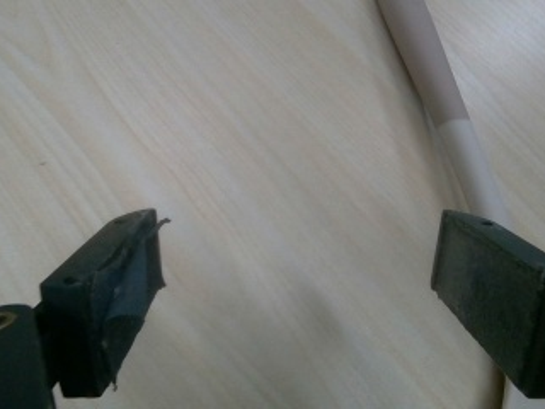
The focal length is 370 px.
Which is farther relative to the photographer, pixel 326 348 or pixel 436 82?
pixel 436 82

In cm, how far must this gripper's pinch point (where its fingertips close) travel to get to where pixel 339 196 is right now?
5.1

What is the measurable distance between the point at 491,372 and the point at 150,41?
19.8 centimetres

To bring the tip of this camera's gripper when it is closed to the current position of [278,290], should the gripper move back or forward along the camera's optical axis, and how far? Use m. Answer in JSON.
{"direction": "forward", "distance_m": 0.023}

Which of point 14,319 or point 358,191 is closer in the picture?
point 14,319

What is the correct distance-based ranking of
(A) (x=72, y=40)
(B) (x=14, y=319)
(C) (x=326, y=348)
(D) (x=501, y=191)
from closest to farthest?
(B) (x=14, y=319) < (C) (x=326, y=348) < (A) (x=72, y=40) < (D) (x=501, y=191)

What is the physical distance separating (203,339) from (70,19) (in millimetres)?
149

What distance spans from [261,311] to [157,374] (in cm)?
3.9

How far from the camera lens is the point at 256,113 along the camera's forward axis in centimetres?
16.4

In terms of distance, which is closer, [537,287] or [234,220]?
[537,287]

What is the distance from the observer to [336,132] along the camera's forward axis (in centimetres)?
17.1

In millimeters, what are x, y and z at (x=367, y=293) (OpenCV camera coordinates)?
(36, 35, 144)

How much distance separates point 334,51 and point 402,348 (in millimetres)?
143

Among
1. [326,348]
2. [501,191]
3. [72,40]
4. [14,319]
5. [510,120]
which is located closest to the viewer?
[14,319]

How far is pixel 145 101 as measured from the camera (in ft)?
0.504

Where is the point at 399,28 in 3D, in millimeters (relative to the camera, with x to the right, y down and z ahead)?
(68, -95, 201)

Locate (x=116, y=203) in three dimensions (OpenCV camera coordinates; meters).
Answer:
(-0.057, 0.000, 0.134)

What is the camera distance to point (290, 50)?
0.184 m

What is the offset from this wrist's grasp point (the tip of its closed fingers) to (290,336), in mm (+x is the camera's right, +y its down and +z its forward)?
(0, 40, 18)

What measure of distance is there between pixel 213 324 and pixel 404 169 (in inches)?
4.29

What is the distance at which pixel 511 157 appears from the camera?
192 millimetres

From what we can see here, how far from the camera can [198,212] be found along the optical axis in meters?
0.140

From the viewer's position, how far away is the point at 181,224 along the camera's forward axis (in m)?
0.137

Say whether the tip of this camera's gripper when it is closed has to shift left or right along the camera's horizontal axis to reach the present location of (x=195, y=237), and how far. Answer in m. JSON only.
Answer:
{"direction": "left", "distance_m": 0.035}

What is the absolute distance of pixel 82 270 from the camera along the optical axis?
0.217ft

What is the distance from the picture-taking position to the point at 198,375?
11.9 centimetres

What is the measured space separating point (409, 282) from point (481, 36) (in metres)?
0.168
